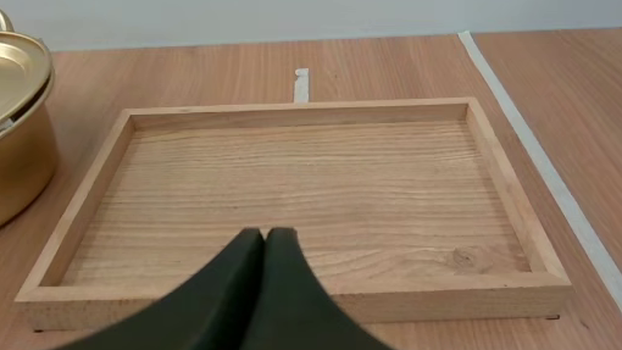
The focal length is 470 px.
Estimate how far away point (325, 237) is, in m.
0.27
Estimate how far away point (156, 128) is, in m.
0.35
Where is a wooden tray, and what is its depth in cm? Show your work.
Location: (403, 196)
Edge pixels: (60, 221), (529, 207)
Apparent size = sqrt((529 - 60)^2 + (221 - 207)^2) = 469 px
True size ≈ 25.8 cm
Distance = focal length * true size / apparent size = 470 * 25.8 / 469 = 25.9 cm
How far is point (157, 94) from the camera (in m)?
0.41
